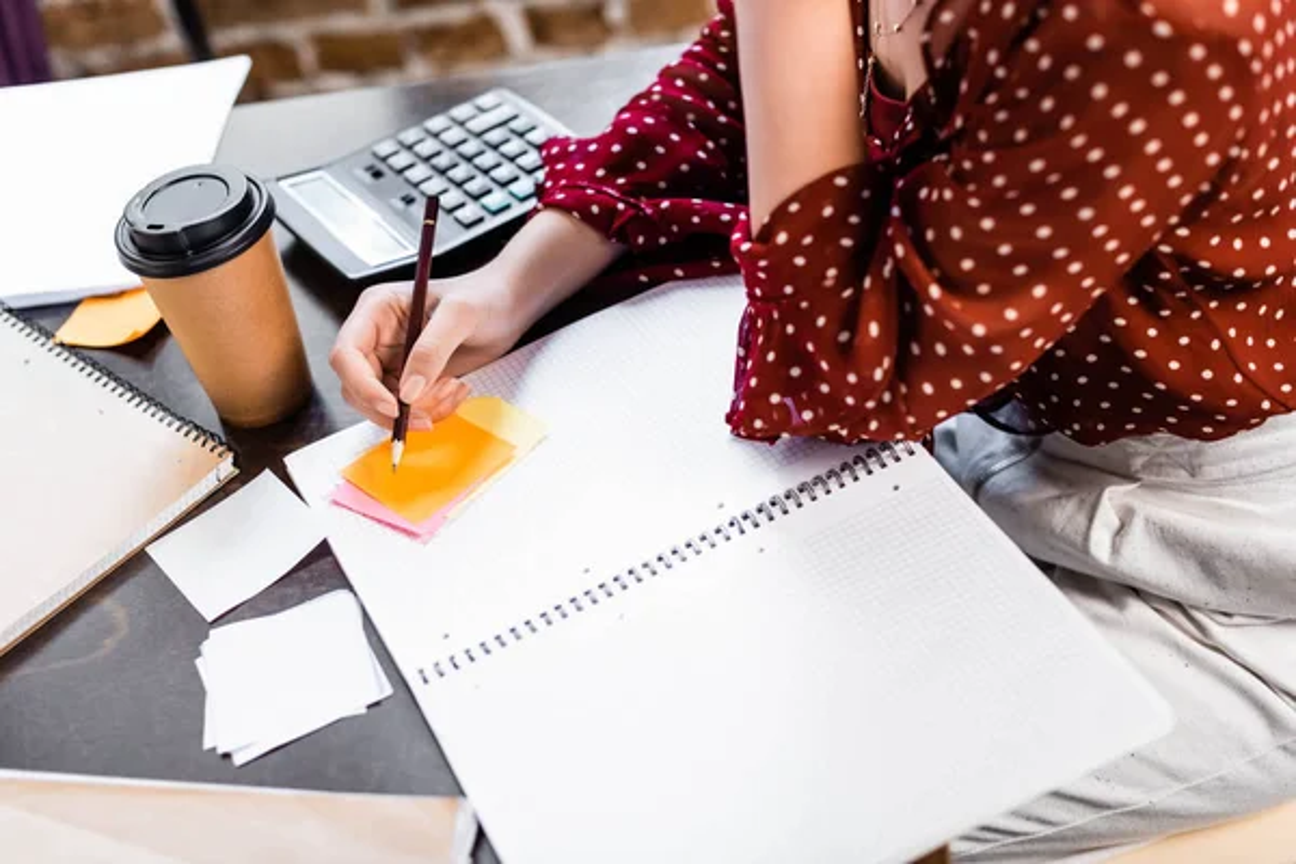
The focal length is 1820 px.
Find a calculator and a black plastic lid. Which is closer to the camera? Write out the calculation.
Calculator: pixel (415, 171), depth: about 112.2 cm
Black plastic lid: pixel (193, 221), depth: about 92.7 cm
Depths: 92.7 < 112.2
Answer: black plastic lid
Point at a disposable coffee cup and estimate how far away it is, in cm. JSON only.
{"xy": [221, 288], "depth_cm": 94.6}
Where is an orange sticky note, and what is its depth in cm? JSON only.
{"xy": [430, 467], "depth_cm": 96.2}
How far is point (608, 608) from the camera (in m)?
0.90
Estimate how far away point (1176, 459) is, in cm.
101.1
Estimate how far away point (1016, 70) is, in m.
0.82
